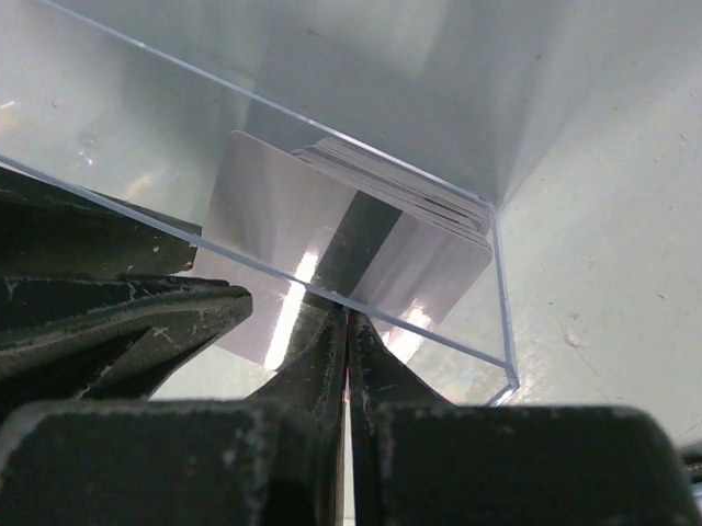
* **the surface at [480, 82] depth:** 12 centimetres.
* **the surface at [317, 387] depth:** 9 centimetres.
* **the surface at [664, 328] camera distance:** 16 centimetres.
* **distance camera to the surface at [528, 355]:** 18 centimetres.
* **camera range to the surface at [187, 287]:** 12 centimetres.
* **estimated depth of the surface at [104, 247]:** 12 centimetres.
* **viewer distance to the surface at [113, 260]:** 13 centimetres.
